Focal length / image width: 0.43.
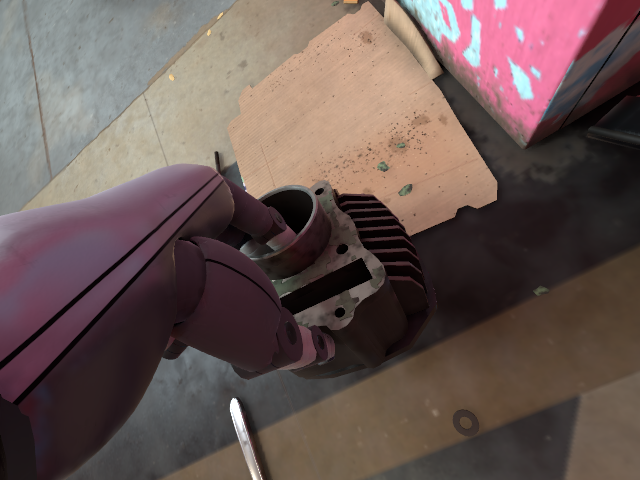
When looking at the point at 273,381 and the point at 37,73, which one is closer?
the point at 273,381

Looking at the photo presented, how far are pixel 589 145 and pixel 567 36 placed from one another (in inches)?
5.49

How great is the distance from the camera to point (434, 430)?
0.26 metres

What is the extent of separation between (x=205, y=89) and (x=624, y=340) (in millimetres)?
584

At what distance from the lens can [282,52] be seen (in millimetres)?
421

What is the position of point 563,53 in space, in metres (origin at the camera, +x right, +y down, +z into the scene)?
(0.146, -0.112, 0.175)

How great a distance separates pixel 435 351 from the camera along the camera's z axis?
27.5cm

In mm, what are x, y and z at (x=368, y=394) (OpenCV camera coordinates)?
(48, 154, 291)

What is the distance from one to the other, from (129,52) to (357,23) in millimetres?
482

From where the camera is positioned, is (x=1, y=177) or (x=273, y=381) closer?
(x=273, y=381)

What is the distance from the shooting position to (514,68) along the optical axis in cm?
22.1

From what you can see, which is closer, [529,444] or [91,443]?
[91,443]

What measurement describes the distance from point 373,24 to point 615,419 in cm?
46.0

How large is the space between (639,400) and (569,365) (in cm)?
4.5

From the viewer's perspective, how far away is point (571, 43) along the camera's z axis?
166 mm

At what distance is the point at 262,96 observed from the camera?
0.41 m

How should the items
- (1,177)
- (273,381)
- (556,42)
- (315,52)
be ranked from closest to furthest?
1. (556,42)
2. (273,381)
3. (315,52)
4. (1,177)

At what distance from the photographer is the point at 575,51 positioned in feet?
0.55

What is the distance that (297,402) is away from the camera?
1.040 feet

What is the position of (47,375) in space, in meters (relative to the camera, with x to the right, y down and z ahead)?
(-0.037, 0.018, 0.040)

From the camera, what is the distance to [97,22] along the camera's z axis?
0.65m

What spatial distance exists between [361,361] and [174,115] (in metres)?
0.50

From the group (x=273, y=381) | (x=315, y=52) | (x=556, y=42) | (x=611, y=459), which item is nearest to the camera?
(x=556, y=42)
